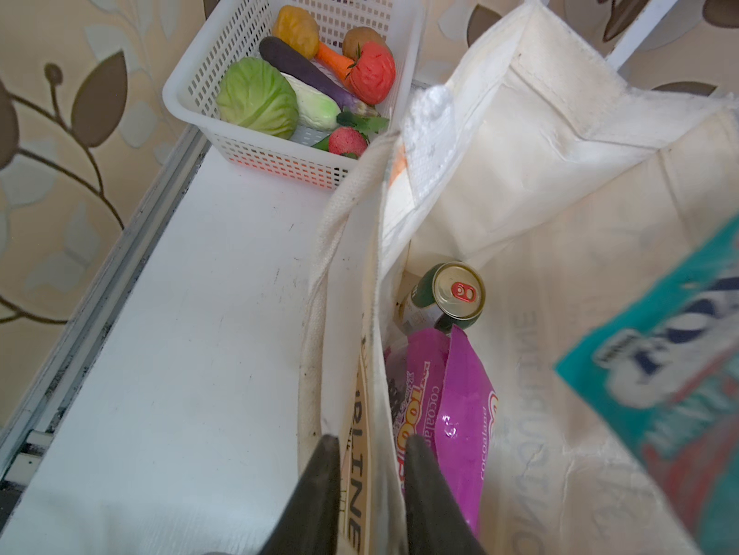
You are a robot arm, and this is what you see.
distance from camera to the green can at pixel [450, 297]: 291 mm
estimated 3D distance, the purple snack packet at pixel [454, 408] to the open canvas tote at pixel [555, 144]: 171 mm
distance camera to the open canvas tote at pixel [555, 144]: 177 mm
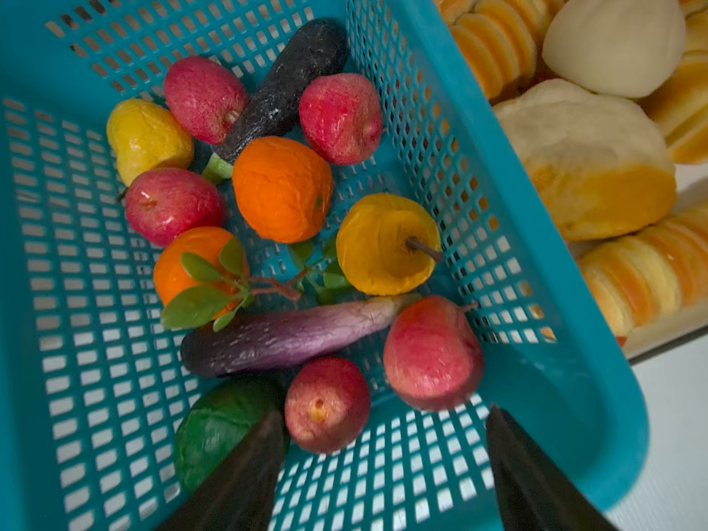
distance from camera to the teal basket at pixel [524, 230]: 117 mm
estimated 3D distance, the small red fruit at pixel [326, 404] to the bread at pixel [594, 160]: 198 mm
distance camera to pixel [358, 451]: 189 mm
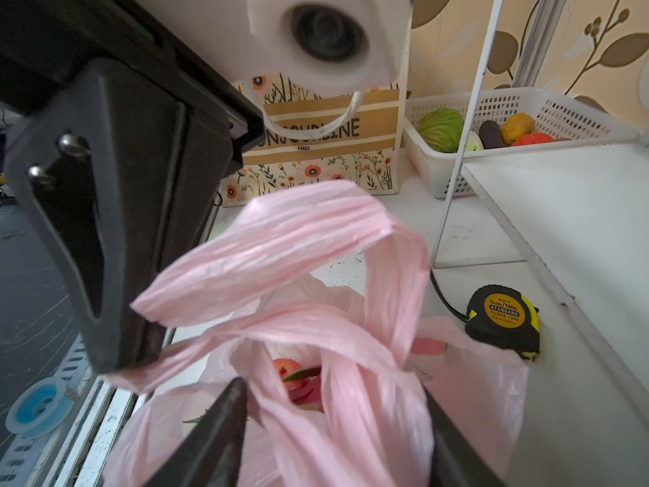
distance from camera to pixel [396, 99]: 454 mm
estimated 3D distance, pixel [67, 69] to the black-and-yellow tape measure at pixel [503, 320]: 380 mm
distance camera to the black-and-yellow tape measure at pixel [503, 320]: 308 mm
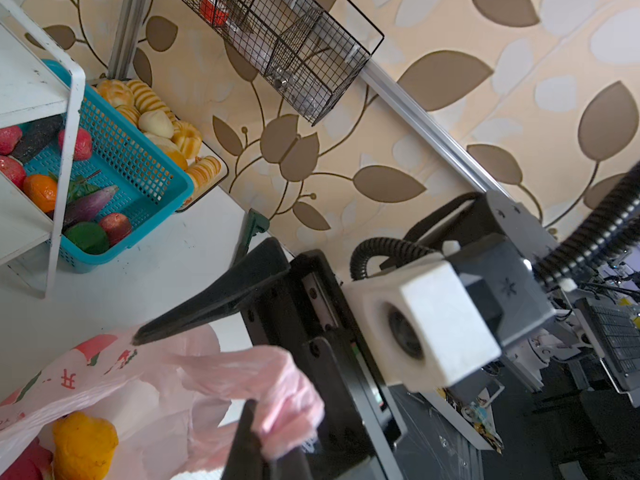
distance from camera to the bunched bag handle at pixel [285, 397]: 88 mm
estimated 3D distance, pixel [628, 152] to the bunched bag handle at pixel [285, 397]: 751 mm
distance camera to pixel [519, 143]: 641 mm
